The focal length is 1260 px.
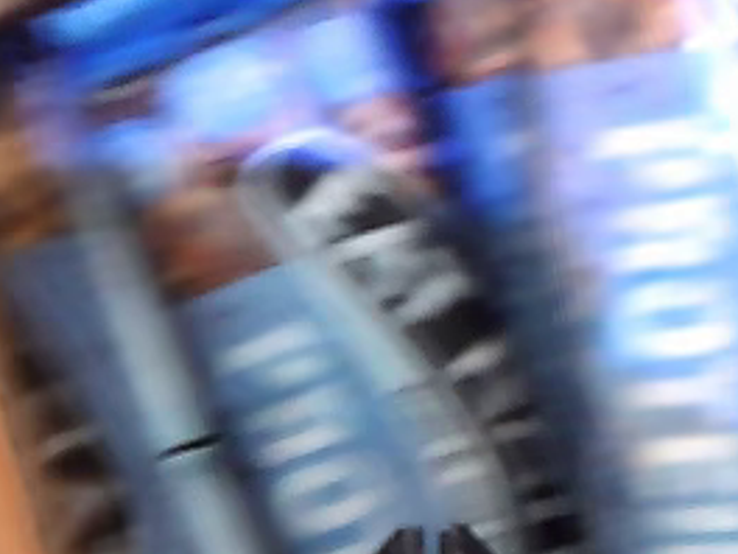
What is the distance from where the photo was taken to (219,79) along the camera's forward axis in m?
0.15

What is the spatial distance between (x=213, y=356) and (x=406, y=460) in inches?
1.03

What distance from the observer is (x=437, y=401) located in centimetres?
14.9

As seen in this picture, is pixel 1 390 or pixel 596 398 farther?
pixel 1 390

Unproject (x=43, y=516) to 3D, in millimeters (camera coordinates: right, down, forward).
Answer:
(-40, 30, 158)

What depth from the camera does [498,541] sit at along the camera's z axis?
14.9 centimetres

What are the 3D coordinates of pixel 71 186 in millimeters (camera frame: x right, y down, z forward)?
(-37, -11, 156)

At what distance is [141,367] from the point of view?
154 millimetres

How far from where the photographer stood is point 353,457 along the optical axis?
14.9cm

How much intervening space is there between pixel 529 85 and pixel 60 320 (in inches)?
2.53

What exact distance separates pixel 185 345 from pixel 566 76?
55 millimetres

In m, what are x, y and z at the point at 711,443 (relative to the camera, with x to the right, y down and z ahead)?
(0.036, 0.017, 0.130)

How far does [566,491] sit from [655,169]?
1.59 inches

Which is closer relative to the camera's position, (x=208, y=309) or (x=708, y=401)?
(x=708, y=401)

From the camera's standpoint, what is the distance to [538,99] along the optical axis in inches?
5.41

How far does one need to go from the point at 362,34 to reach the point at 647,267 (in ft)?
0.15

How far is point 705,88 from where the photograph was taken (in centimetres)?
12.9

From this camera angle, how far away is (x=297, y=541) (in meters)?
0.15

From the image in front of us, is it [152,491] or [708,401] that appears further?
[152,491]

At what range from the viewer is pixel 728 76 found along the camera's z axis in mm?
128
